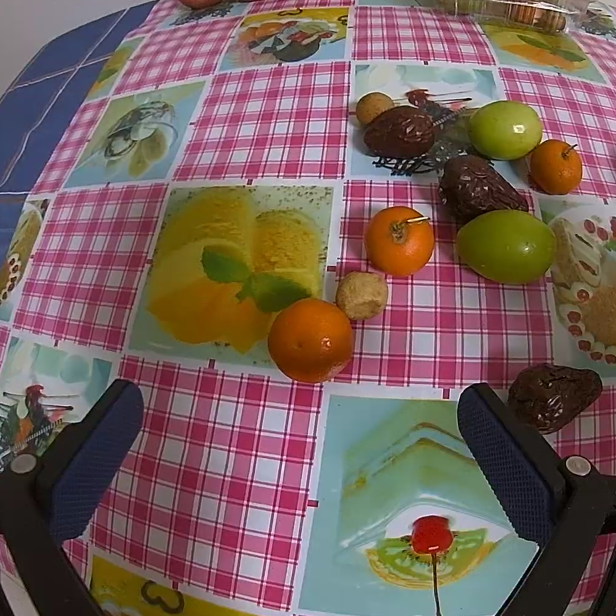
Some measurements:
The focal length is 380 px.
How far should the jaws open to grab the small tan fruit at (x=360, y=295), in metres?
0.025 m

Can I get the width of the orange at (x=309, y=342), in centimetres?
I'd estimate 3.8 cm.

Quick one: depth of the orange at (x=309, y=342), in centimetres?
16.4 cm from the camera.

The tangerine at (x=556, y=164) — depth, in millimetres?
Looks like 183 mm.

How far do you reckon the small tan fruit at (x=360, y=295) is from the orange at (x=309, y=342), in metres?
roughly 0.035 m

